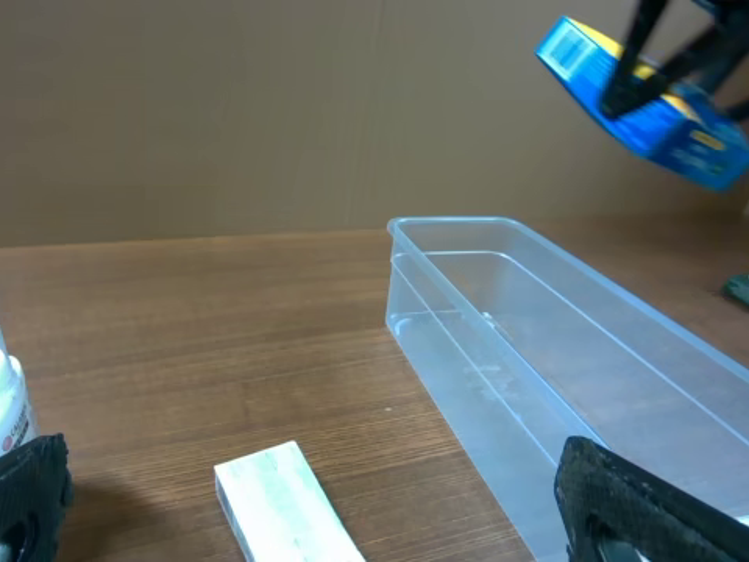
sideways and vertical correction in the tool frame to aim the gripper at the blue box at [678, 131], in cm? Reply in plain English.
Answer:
To center the blue box at [678, 131] on the tool axis, the gripper moves 18.3 cm right and 2.9 cm up.
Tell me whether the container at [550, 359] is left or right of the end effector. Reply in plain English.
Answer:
Aligning the TCP with the container at [550, 359] requires a shift to the right.
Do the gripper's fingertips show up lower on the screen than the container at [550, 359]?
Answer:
Yes.
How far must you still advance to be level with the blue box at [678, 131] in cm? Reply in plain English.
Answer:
The blue box at [678, 131] lies ahead of the gripper tips, along the gripper axis, by 19.1 cm.
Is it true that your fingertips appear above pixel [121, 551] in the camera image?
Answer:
Yes.
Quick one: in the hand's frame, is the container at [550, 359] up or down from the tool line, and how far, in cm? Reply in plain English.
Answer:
The up/down move of the end effector in its own frame that lines it up with the container at [550, 359] is 17.5 cm down.
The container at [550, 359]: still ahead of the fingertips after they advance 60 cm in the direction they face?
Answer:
No
